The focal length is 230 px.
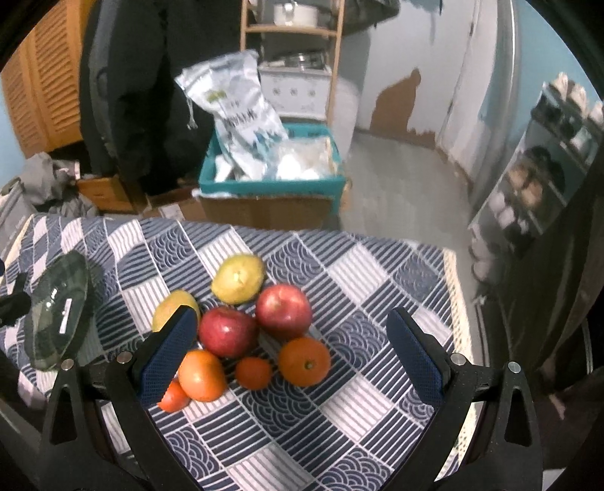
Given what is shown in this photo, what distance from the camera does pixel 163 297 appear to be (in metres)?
0.311

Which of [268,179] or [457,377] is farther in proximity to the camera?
[268,179]

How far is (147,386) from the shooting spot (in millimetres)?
59

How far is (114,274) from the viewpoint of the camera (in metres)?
0.305

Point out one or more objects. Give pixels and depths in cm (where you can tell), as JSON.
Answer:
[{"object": "small tangerine", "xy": [253, 372], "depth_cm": 23.5}, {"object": "dark red apple", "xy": [227, 332], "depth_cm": 24.0}, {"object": "yellow-green mango", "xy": [172, 305]}, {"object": "yellow-green pear", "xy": [237, 278], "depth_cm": 28.4}]

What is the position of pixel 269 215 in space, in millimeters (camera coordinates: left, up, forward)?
(58, 73, 589)

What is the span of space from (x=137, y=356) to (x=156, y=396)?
0.017 metres

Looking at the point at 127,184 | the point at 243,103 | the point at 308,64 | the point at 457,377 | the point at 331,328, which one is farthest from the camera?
the point at 127,184

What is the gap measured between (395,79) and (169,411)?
1.751 metres

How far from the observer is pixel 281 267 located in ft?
1.164

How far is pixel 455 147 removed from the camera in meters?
1.262

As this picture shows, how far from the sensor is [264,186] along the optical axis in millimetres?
510

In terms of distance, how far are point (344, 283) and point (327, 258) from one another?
4.6cm

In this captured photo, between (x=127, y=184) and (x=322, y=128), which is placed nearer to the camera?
(x=322, y=128)

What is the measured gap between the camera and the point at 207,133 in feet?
1.888

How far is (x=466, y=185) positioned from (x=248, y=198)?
1467 mm

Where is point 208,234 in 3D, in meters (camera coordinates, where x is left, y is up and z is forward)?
(0.137, 0.016, 0.368)

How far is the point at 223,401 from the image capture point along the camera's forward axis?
0.236 metres
